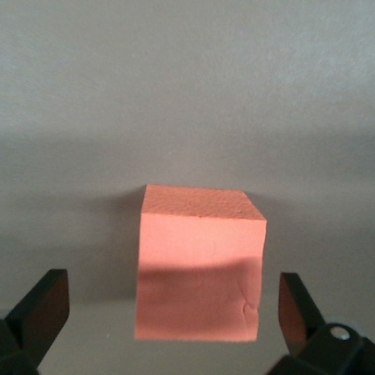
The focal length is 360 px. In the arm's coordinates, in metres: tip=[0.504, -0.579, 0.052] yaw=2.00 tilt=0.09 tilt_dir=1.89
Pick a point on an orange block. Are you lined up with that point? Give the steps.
Orange block: pixel (198, 263)
Going straight down, the gripper lands at: (174, 292)
Error right in the picture ≈ 0.011 m
Error up in the picture ≈ 0.015 m
Picture right, in the arm's axes = (cos(yaw), sin(yaw)) = (cos(2.00), sin(2.00)) = (-0.416, 0.909)
Picture up, in the arm's axes = (-sin(yaw), cos(yaw)) = (-0.909, -0.416)
Move = error right * picture right + error up * picture up = 0.011 * (-0.416, 0.909) + 0.015 * (-0.909, -0.416) = (-0.018, 0.004) m
Target = tip + move = (0.504, -0.579) + (-0.018, 0.004) = (0.486, -0.575) m
Distance to move = sqrt((-0.018)^2 + 0.004^2) = 0.018 m
Lined up (within 0.02 m)? 0.018 < 0.02, so yes
